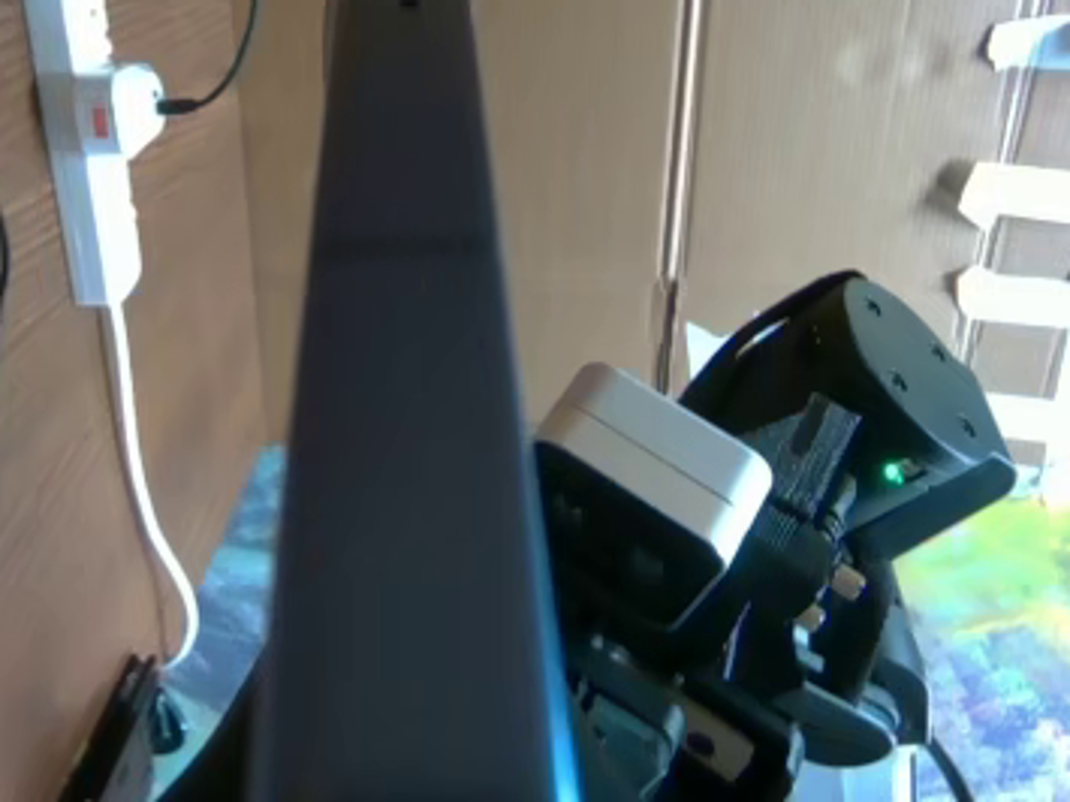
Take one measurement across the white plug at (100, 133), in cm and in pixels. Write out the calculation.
Actual span ≈ 6.8 cm
Edges: (49, 142), (165, 122)
Apparent span = √((165 - 49)² + (142 - 122)²) = 118 px
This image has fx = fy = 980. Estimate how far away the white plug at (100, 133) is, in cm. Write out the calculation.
Distance from the camera = focal length · actual span / apparent span = 980 · 6.8 / 118 = 56.5 cm
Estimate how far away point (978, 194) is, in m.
0.945
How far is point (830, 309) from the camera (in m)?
0.260
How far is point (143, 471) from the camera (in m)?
0.732
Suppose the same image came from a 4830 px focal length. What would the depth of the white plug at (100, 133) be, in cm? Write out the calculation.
Distance from the camera = focal length · actual span / apparent span = 4830 · 6.8 / 118 = 278.3 cm
